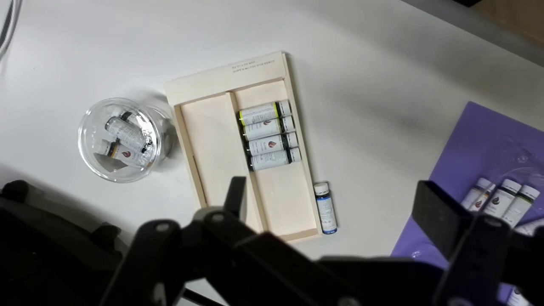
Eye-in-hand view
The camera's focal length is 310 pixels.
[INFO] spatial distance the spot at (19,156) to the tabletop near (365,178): 56.3 cm
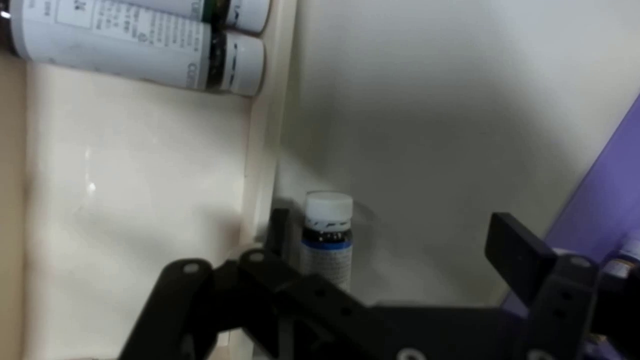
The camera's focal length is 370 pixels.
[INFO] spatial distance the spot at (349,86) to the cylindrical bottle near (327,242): 7.5 cm
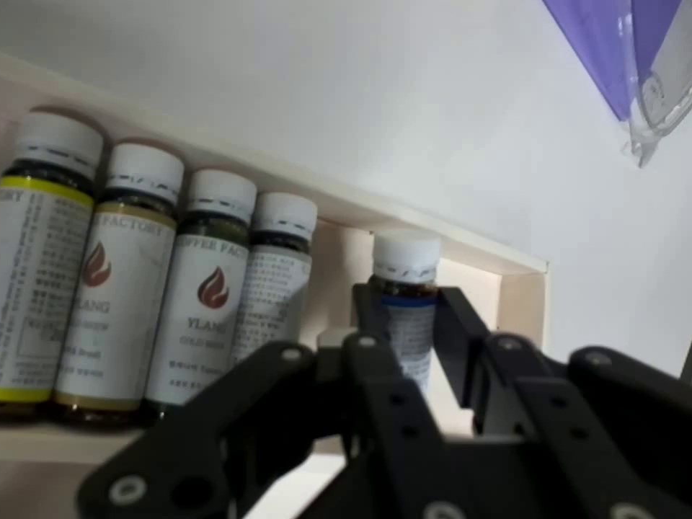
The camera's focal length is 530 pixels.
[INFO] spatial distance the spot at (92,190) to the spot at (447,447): 12.1 cm
